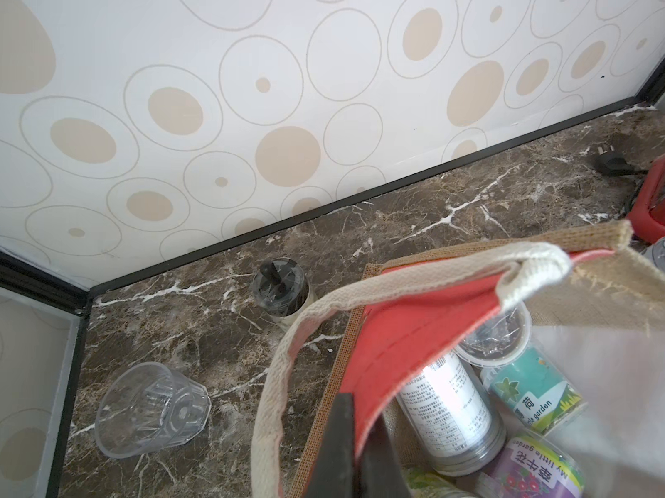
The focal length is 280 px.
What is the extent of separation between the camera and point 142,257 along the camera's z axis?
1.722 ft

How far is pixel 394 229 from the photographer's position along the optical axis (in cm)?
46.8

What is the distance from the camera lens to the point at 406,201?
0.493 meters

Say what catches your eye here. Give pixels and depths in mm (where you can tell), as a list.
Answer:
- drinking glass (148, 409)
- black-topped shaker (279, 289): 324 mm

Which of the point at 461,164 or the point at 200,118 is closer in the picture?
the point at 200,118

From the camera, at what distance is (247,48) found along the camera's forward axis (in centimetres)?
33.3

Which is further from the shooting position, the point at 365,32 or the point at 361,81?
the point at 361,81

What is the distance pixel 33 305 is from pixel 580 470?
0.735m

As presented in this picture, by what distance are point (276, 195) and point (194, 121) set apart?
164 mm

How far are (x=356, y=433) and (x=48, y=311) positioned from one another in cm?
64.5

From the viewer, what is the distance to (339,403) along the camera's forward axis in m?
0.086

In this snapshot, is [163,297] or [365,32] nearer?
[365,32]

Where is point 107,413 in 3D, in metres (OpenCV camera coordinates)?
(-0.237, 0.164, 0.317)

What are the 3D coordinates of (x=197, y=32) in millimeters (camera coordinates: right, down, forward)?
(-143, -217, 312)

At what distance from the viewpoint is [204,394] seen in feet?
1.256

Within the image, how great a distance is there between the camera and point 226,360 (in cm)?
40.8

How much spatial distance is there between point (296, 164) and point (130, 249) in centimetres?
31.4

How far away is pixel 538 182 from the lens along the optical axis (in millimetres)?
465
